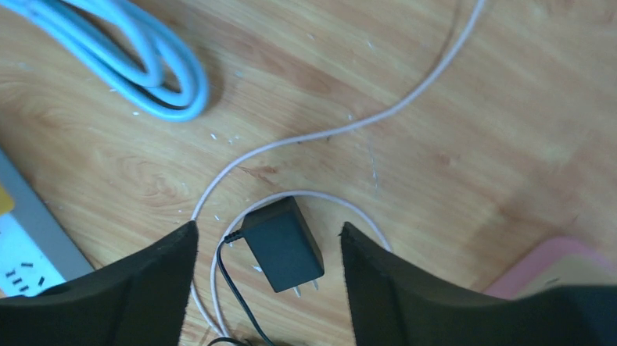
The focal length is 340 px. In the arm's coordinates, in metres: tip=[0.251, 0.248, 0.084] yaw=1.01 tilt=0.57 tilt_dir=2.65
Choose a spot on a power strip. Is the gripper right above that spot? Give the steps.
Power strip: at (8, 250)
Going straight down, the gripper lands at: (278, 184)
Error right in the picture ~ -0.165 m
Error up in the picture ~ -0.036 m
Picture right, in the arm's axes = (cos(yaw), sin(yaw)) = (cos(1.01), sin(1.01)) = (0.532, 0.847)
Picture up, in the arm's axes = (-sin(yaw), cos(yaw)) = (-0.847, 0.532)
Move = error right * picture right + error up * picture up = -0.165 * (0.532, 0.847) + (-0.036) * (-0.847, 0.532) = (-0.057, -0.159) m
Target = tip + move = (0.251, 0.248) + (-0.057, -0.159) = (0.194, 0.089) m
Length of the move = sqrt((-0.057)**2 + (-0.159)**2) = 0.169 m
Lined up (within 0.02 m)? 0.169 >= 0.02, so no
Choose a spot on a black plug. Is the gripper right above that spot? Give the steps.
Black plug: at (286, 254)
Going straight down, the gripper lands at: (278, 184)
Error right in the picture ~ 0.007 m
Error up in the picture ~ -0.036 m
Picture right, in the arm's axes = (cos(yaw), sin(yaw)) = (cos(1.01), sin(1.01)) = (0.532, 0.847)
Picture up, in the arm's axes = (-sin(yaw), cos(yaw)) = (-0.847, 0.532)
Move = error right * picture right + error up * picture up = 0.007 * (0.532, 0.847) + (-0.036) * (-0.847, 0.532) = (0.034, -0.013) m
Target = tip + move = (0.251, 0.248) + (0.034, -0.013) = (0.285, 0.235) m
Length of the move = sqrt(0.034**2 + (-0.013)**2) = 0.036 m
Lined up (within 0.02 m)? 0.036 >= 0.02, so no
